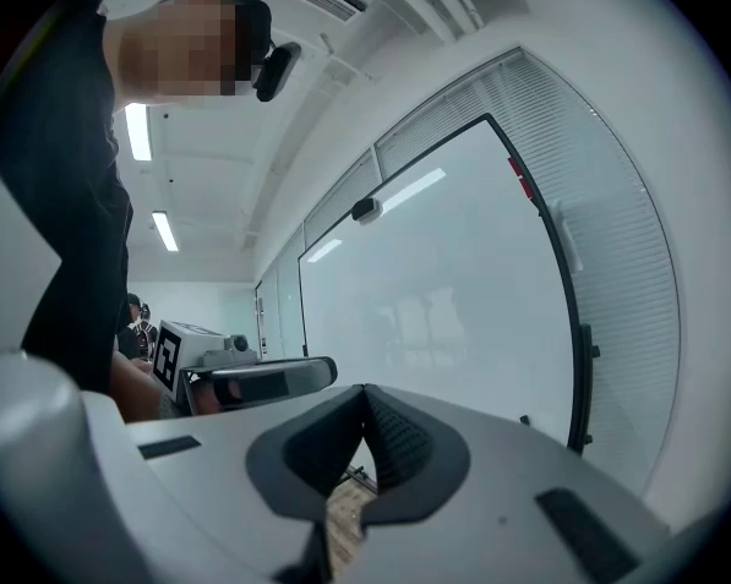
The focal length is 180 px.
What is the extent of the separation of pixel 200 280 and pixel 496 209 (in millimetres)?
5152

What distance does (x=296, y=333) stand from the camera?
2218mm

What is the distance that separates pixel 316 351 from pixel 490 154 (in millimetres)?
1174

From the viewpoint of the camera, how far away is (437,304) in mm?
507

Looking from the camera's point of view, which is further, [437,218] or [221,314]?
[221,314]

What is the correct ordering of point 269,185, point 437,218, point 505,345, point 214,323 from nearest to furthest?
point 505,345 < point 437,218 < point 269,185 < point 214,323

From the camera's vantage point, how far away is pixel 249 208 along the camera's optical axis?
287.4 centimetres

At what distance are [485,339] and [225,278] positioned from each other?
4.98 m

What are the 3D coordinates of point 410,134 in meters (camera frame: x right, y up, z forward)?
(0.281, 0.968, 0.919)

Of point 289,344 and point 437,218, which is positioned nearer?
point 437,218

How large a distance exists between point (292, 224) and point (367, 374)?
2.14 metres

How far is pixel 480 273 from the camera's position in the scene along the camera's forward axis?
1.369ft

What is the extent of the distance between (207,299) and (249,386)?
485.9cm

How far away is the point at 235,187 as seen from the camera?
2412 mm

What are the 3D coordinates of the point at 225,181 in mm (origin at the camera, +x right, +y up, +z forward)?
(-2163, 1731, 2213)

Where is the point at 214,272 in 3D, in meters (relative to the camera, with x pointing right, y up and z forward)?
(-3.577, 0.477, 3.652)

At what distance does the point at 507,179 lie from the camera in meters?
0.34

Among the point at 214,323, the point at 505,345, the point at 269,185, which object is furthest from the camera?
the point at 214,323

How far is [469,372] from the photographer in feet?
1.42

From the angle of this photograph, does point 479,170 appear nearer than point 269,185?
Yes

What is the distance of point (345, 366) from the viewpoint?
0.84 meters

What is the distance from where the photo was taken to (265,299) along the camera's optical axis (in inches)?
134.90

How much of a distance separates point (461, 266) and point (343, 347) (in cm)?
62.5
